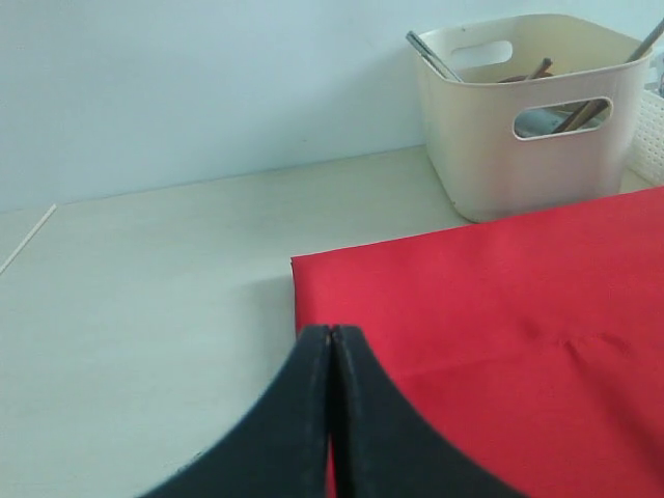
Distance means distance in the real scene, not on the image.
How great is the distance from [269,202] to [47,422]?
0.311m

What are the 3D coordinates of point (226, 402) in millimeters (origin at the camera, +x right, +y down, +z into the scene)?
(-70, 118, 345)

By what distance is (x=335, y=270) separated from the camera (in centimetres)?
42.1

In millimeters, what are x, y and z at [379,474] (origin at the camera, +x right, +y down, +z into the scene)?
(6, 30, 62)

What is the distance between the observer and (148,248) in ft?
1.768

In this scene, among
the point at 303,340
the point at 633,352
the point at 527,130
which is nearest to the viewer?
the point at 303,340

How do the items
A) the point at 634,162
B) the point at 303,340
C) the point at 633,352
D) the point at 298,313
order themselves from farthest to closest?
1. the point at 634,162
2. the point at 298,313
3. the point at 633,352
4. the point at 303,340

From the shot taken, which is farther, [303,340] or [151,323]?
[151,323]

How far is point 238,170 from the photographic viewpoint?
664 mm

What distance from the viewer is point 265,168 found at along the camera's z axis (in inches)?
26.21

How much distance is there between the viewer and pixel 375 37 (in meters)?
0.590

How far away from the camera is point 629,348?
32.9 centimetres

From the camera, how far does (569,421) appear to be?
290mm

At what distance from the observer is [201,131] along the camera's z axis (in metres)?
0.630

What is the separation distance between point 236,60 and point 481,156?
309mm

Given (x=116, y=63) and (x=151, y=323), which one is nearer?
(x=151, y=323)

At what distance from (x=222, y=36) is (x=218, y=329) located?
338 millimetres

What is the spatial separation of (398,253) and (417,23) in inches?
11.95

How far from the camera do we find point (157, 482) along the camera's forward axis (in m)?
0.301

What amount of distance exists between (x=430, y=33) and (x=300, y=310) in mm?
377

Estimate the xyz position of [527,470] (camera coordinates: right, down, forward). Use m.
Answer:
(0.103, 0.127, 0.269)

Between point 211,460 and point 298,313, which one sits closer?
point 211,460

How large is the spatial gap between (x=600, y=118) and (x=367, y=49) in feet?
0.899
